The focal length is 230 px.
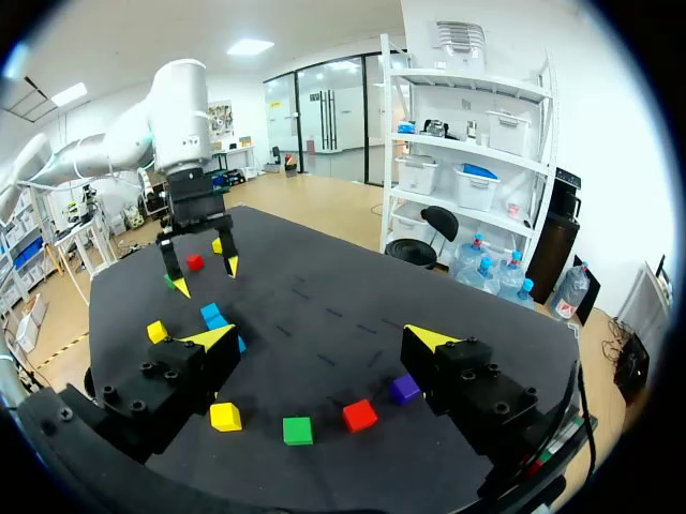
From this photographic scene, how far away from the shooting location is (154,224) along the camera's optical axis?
2.859m

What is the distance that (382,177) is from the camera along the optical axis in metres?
3.461

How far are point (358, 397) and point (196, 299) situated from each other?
36.3 centimetres

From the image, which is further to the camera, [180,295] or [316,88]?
[316,88]

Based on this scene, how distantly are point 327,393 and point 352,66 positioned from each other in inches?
155.18

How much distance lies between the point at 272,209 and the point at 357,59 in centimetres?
271.5

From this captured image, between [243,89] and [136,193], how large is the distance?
294.7 cm

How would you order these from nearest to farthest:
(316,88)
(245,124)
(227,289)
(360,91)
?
(227,289)
(360,91)
(316,88)
(245,124)

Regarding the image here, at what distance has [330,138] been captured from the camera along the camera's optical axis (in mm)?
3660

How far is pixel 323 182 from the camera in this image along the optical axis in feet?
12.444

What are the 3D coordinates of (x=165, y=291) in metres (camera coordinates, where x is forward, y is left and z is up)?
(0.424, 0.374, -0.101)

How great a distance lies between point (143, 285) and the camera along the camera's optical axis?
17.22 inches

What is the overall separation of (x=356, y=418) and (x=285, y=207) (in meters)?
2.857

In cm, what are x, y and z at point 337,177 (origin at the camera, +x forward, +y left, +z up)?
(399.2, -19.0, 130.5)

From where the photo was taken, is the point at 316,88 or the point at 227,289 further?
the point at 316,88

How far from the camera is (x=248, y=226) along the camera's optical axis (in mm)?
693

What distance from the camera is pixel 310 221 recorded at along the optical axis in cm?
250.9

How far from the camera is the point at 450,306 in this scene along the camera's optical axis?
0.365 meters

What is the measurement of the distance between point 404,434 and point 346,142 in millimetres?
3913

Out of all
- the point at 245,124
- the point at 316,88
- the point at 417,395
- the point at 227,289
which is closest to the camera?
the point at 417,395

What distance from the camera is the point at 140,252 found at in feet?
1.919

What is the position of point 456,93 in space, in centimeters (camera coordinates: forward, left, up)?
(123.4, -100.5, 120.6)

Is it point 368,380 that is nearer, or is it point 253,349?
point 368,380
